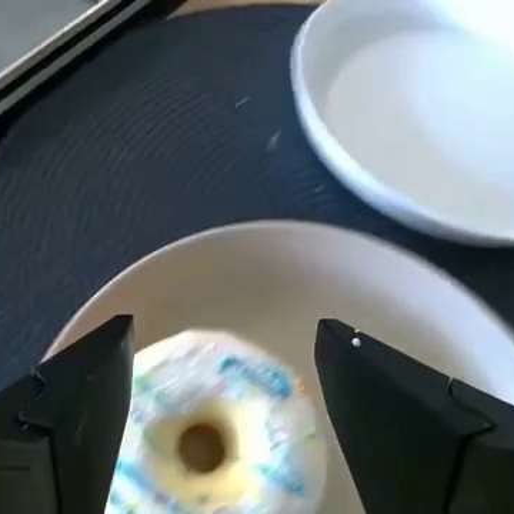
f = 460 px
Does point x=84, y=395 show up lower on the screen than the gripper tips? Yes.
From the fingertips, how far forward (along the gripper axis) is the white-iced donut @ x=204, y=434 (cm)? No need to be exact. 3 cm.
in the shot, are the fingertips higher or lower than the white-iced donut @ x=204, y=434 Higher.
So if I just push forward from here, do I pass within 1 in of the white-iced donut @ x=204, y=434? No.
